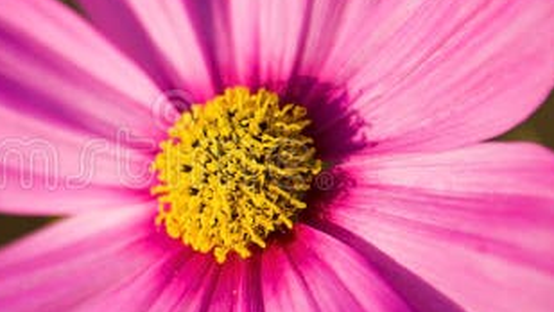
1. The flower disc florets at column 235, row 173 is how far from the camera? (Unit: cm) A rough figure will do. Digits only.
14
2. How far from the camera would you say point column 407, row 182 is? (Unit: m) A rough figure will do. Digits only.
0.13
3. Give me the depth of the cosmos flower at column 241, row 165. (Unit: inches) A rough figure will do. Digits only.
6
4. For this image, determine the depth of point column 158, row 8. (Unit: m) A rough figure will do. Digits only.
0.15
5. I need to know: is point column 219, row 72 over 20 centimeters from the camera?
No.
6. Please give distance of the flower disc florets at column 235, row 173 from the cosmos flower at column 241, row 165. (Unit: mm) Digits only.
1
